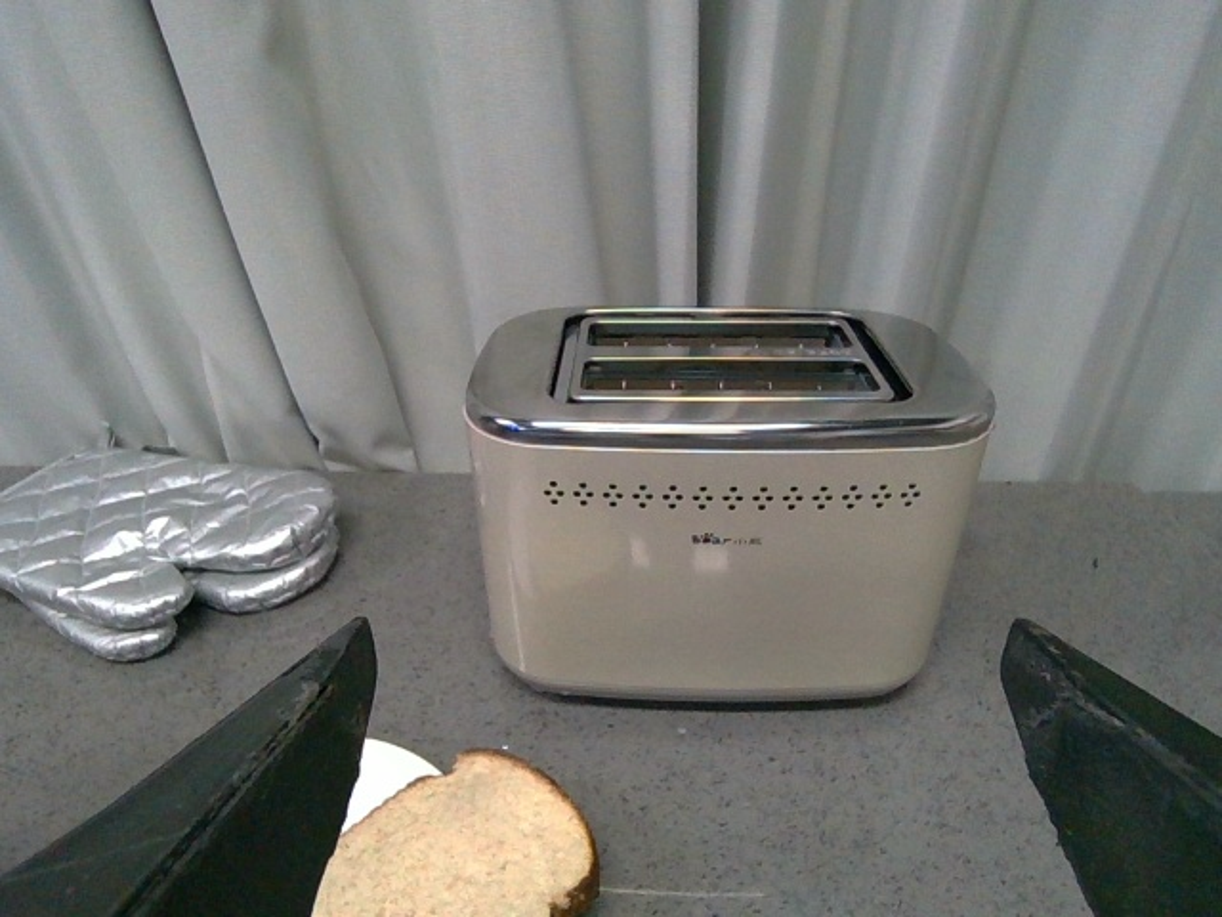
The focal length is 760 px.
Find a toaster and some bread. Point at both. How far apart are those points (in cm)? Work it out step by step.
Toaster: at (722, 495), depth ≈ 33.7 cm
Bread: at (485, 839), depth ≈ 32.4 cm
Gap across the image ≈ 17.9 cm
Depth gap = 33.7 - 32.4 = 1.3 cm
Distance = √(gap across the image² + depth gap²) = √(17.9² + 1.3²) = 17.9 cm
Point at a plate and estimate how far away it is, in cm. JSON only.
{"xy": [388, 765], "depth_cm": 37.0}
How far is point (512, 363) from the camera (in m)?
0.383
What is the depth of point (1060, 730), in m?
0.087
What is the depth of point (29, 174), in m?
0.526
